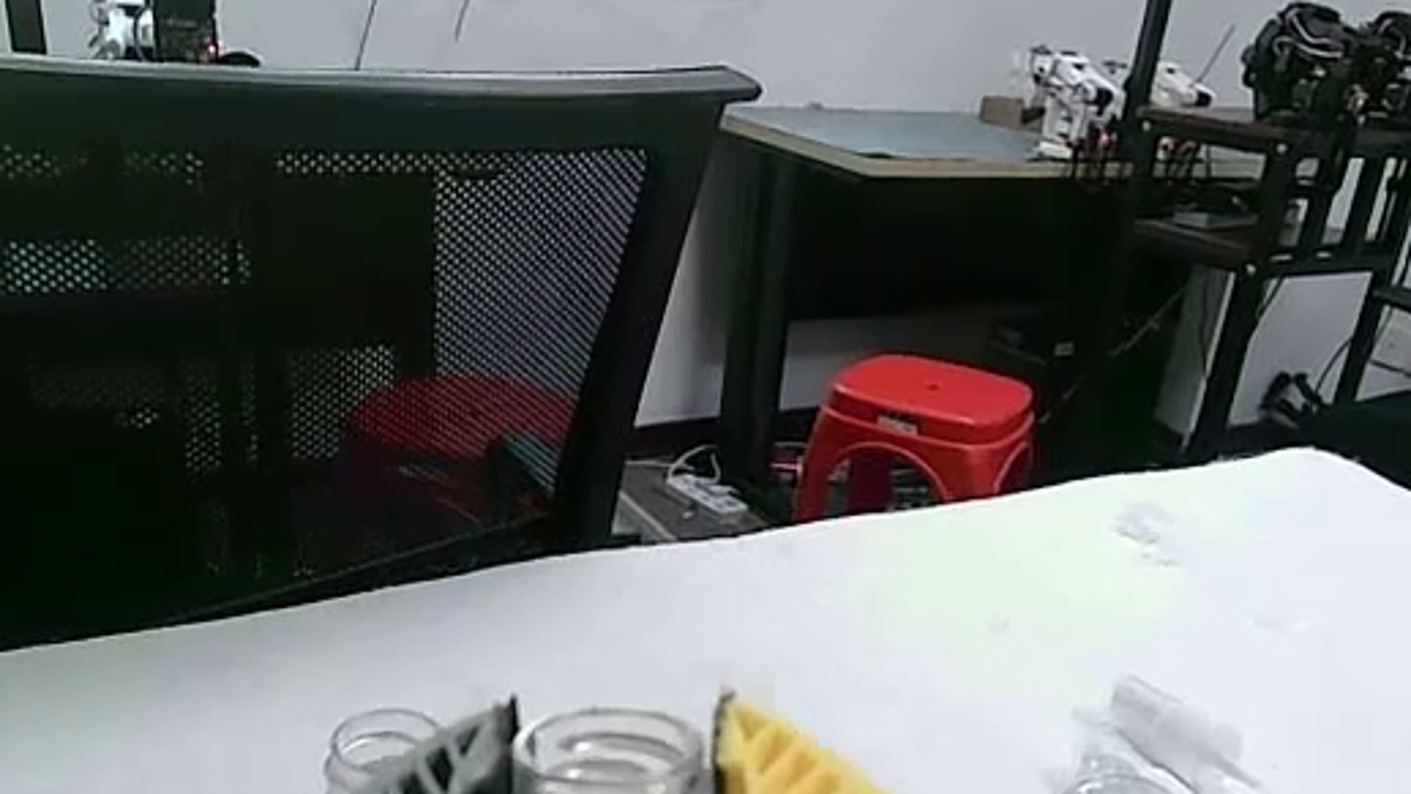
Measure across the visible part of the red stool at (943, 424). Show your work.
Actual size ~ 30.8 cm
Endpoints: (810, 442), (1032, 413)
Size in pixels = sqrt((1032 - 810)**2 + (442 - 413)**2) = 224 px
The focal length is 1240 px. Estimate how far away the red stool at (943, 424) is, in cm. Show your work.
Distance = focal length * actual size / size in pixels = 1240 * 30.8 / 224 = 170.5 cm
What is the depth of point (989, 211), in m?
2.34
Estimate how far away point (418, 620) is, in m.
0.42
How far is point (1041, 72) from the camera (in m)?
2.33
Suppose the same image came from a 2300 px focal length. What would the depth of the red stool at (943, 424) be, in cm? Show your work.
Distance = focal length * actual size / size in pixels = 2300 * 30.8 / 224 = 316.2 cm
